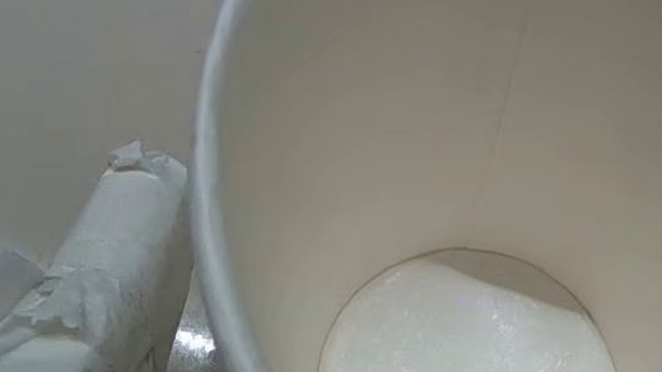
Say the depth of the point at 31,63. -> 18.0 centimeters.
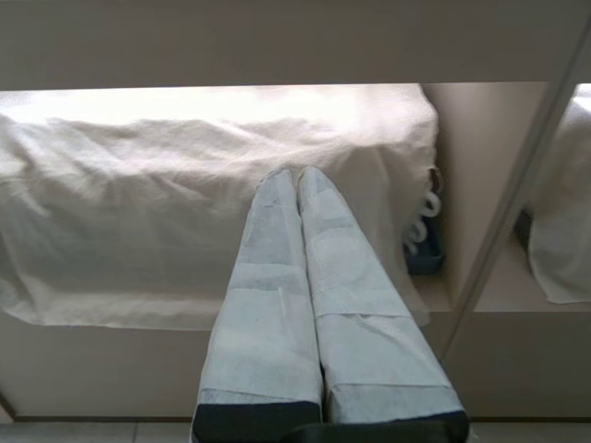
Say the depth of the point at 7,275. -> 76.5 centimeters.
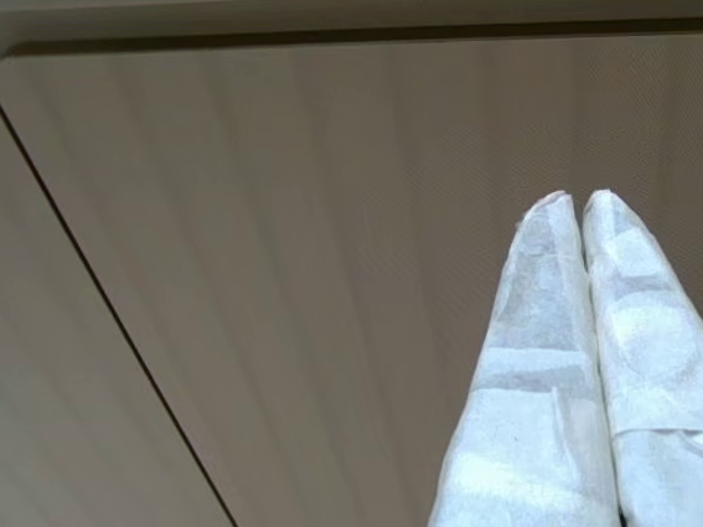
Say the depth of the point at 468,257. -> 46.9 centimeters.
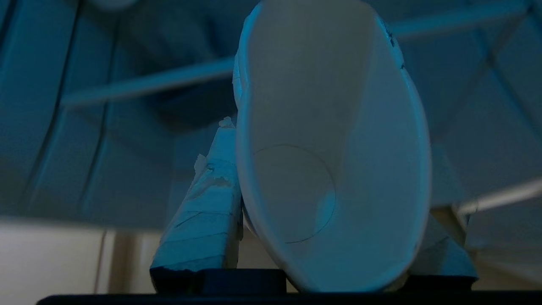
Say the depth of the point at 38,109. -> 19.0 centimeters.
